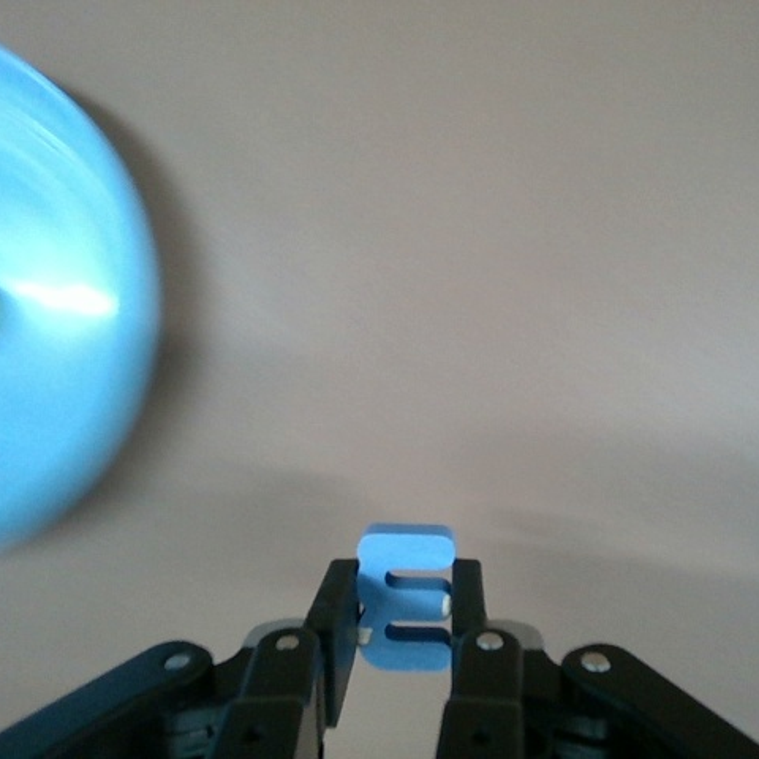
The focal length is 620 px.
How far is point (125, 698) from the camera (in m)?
0.099
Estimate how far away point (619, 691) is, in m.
0.101
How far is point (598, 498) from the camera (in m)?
0.238
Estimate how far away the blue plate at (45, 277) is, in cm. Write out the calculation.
Physical size ≈ 17.0 cm
Edge pixels: (44, 78), (44, 525)
Size in the image = 525 - 78 = 447 px
Distance from the camera = focal length · physical size / size in the image = 620 · 17.0 / 447 = 23.6 cm
